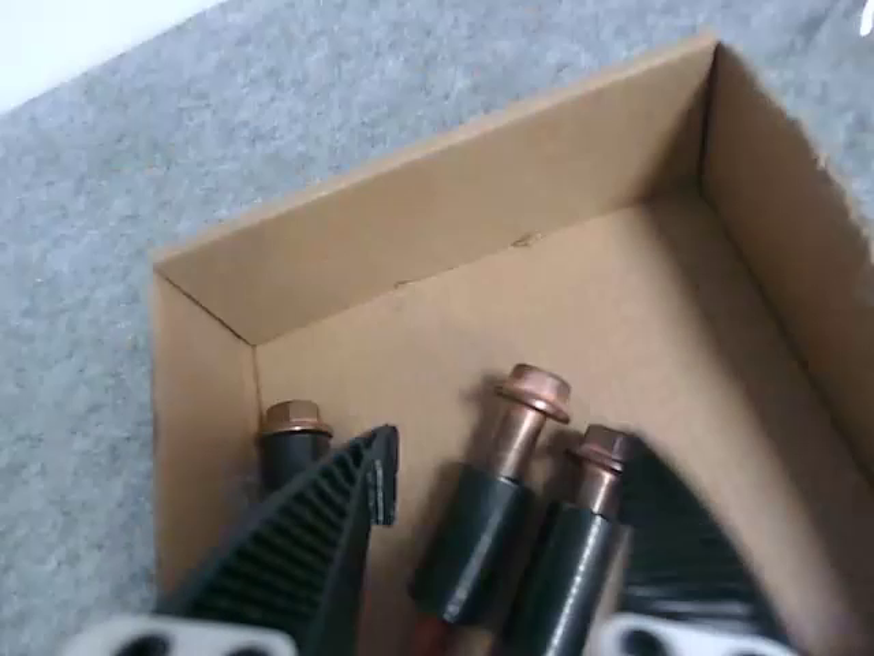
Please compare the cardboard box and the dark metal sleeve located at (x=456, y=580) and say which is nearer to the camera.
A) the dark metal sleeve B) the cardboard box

A

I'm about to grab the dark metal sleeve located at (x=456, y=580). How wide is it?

1.7 centimeters

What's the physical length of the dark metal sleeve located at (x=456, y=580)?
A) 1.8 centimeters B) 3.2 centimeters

B

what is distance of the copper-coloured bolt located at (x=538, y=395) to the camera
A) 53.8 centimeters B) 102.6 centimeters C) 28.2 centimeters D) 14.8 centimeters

D

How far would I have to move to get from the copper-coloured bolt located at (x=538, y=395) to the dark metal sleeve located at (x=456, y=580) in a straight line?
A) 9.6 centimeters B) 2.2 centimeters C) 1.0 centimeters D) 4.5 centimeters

D

